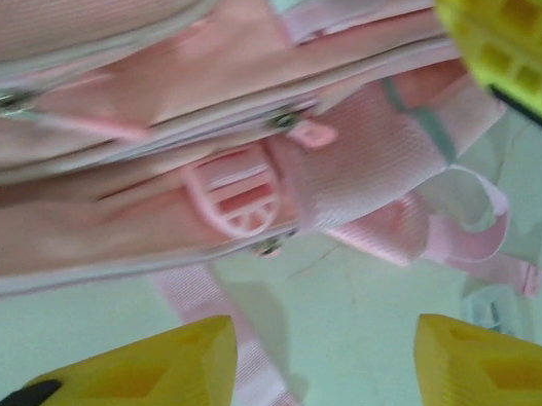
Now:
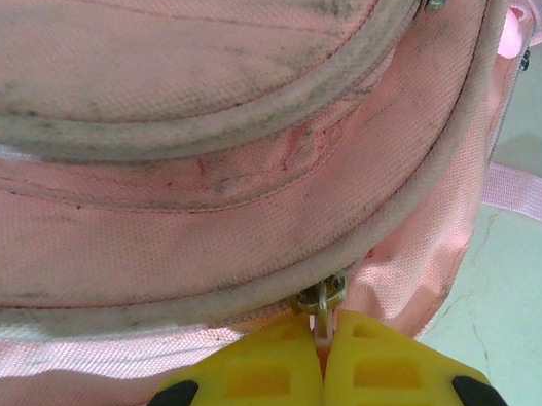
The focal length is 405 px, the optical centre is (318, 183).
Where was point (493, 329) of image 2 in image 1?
[366, 282]
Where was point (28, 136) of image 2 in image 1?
out of view
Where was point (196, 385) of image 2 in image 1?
on the gripper
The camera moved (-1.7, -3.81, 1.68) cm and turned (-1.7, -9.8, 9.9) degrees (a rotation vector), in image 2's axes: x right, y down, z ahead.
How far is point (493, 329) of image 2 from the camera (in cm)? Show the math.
Match in image 1: (366, 282)
Lens distortion: small
Corrected for the turn = (366, 282) rotated by (1.7, 9.8, -9.9) degrees = (454, 257)
Shift in y = 257 − 329 = -72 px
Pixels from centre = 257 − 183 = 74 px
Depth = (focal length × move down − pixels from centre × move ahead) ÷ shift = (405 × (-3.81) − 74 × 1.68) ÷ (-72) = (-1543.05 − 124.32) ÷ (-72) = -1667.37 ÷ (-72) = 23.2 cm
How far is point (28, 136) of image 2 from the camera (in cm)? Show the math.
Match in image 1: out of view, so can't triangulate
Estimated depth ≈ 6.4 cm
